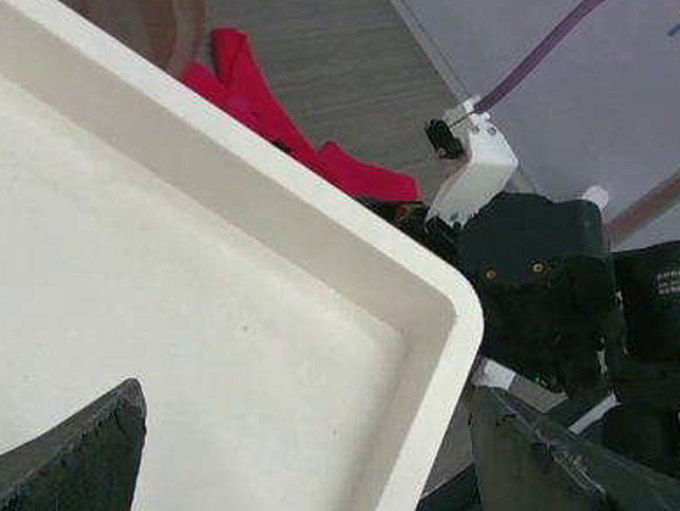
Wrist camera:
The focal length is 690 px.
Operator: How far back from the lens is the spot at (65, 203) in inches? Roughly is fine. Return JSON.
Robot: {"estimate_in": 11}
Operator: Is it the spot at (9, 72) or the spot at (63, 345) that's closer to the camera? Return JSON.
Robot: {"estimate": "spot at (63, 345)"}
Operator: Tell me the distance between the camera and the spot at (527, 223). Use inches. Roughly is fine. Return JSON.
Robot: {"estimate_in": 13}
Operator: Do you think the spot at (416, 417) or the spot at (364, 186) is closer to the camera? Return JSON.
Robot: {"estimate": "spot at (416, 417)"}
